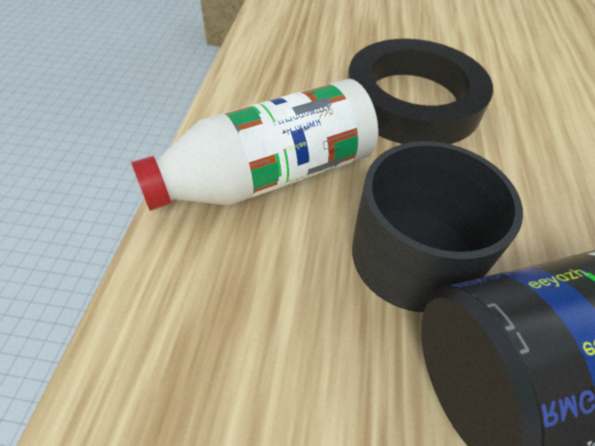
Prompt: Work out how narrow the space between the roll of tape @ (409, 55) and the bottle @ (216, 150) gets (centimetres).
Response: 2.2

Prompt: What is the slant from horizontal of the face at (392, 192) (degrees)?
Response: 88

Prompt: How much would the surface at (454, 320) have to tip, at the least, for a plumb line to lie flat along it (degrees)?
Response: 0

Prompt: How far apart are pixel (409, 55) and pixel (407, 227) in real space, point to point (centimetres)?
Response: 17.5

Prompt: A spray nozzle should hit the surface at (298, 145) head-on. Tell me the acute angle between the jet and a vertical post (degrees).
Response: 56

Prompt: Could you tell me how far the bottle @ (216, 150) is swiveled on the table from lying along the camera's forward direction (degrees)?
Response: 61

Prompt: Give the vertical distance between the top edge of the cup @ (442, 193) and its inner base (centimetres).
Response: 5.4

